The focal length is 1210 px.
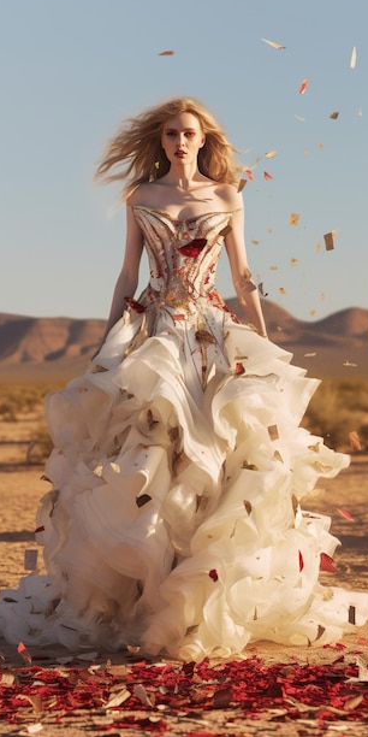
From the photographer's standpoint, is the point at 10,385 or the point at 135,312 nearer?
the point at 135,312

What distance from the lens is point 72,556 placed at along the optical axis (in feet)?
20.3

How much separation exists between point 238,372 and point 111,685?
5.53ft

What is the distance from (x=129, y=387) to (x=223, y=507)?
0.79m

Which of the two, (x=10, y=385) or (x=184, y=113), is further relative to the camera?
(x=10, y=385)

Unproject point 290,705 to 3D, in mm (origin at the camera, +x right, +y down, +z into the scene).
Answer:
(443, 1398, 5034)

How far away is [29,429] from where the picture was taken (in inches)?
1378

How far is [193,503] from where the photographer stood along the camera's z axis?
5829 millimetres

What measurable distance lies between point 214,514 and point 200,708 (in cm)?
101

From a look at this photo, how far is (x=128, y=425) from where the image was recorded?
237 inches

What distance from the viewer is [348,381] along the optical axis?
45310mm

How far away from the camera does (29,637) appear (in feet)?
21.6

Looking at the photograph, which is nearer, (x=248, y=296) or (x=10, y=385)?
(x=248, y=296)

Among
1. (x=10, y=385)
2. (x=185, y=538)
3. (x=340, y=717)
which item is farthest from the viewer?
(x=10, y=385)

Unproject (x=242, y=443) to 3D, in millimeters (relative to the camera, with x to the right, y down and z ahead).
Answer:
(287, 370, 5958)

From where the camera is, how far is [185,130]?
6.63 meters

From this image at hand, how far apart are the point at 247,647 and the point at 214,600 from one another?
27.2 inches

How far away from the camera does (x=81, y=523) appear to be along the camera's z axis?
6080 millimetres

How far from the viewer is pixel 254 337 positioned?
6359 millimetres

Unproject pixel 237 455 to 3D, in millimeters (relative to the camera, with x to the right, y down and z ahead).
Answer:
(263, 428, 5942)

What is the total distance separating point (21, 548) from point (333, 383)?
3162 centimetres

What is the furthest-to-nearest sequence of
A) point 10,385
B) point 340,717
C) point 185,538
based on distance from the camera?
point 10,385 > point 185,538 > point 340,717

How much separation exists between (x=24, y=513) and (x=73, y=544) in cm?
907
